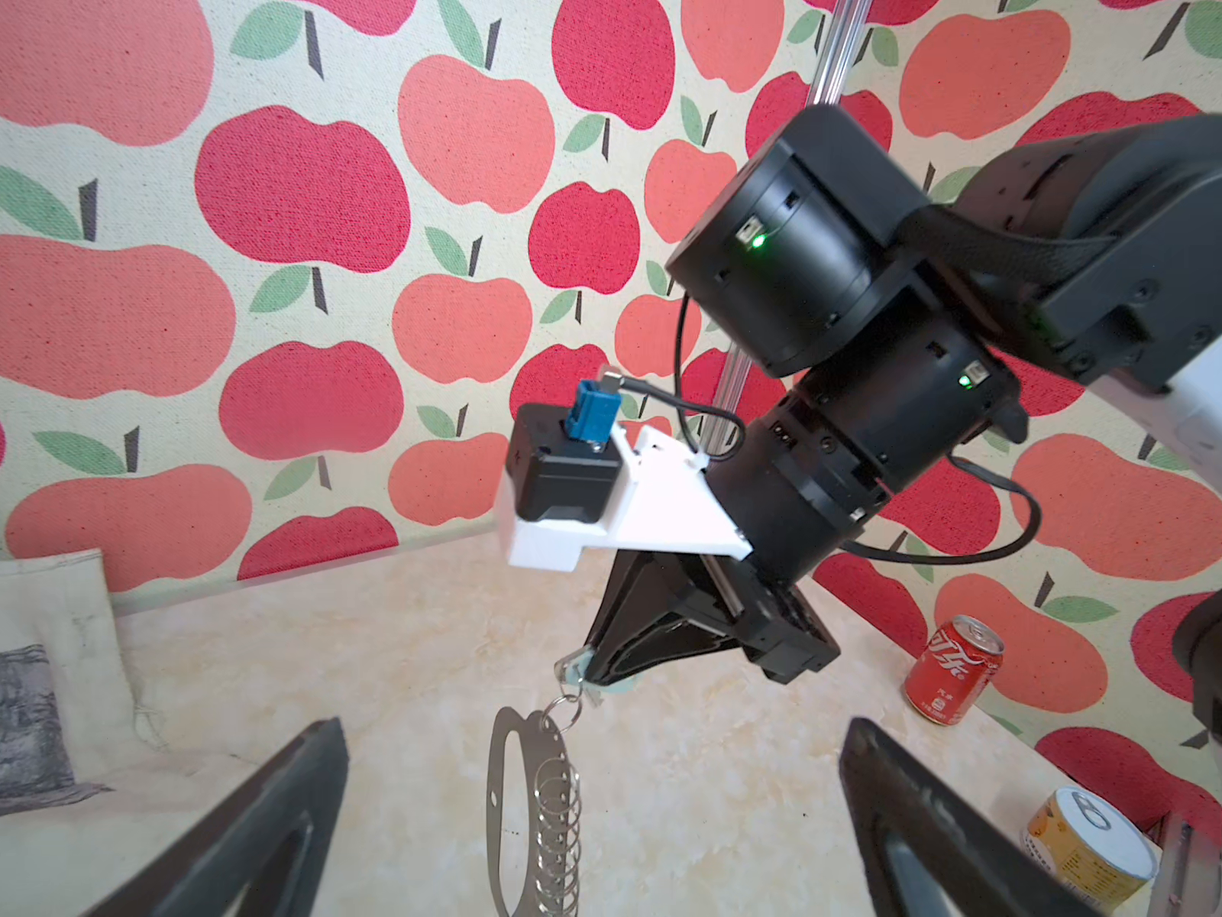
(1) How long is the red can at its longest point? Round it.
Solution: 13 cm
